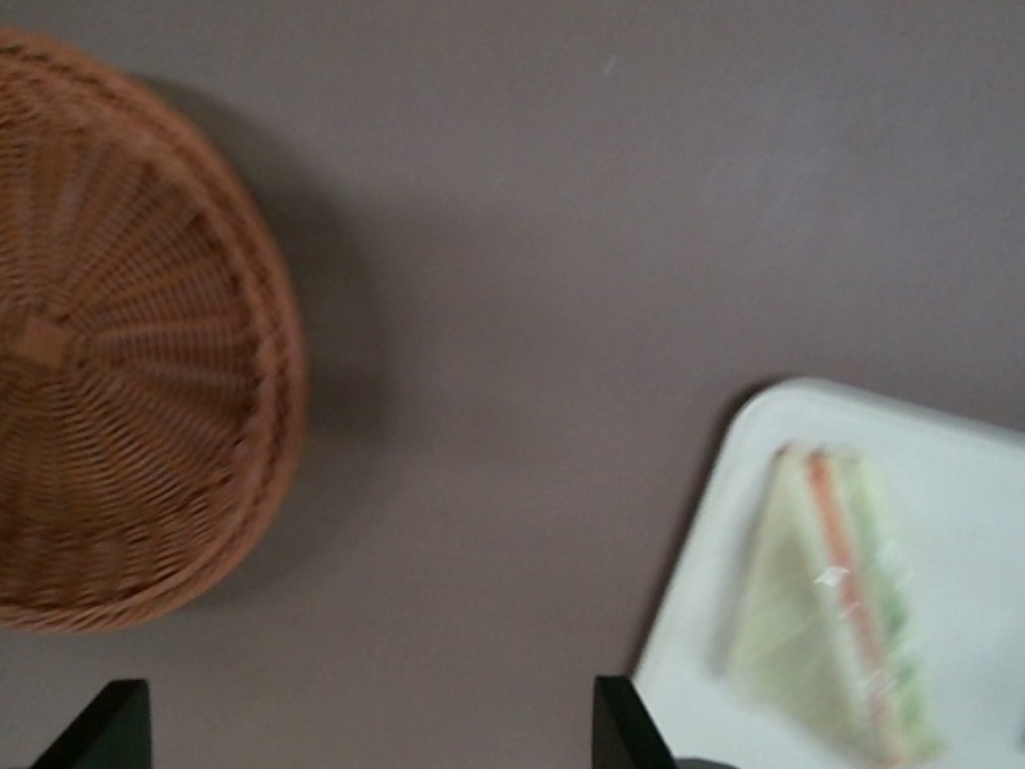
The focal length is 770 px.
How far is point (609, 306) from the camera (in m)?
0.396
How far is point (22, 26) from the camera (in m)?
0.379
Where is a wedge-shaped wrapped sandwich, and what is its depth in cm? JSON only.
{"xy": [831, 605], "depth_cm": 42.6}
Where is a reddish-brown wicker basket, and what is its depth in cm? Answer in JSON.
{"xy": [38, 337], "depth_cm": 40.9}
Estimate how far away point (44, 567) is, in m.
0.420
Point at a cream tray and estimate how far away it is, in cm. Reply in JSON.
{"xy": [992, 496], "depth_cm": 40.8}
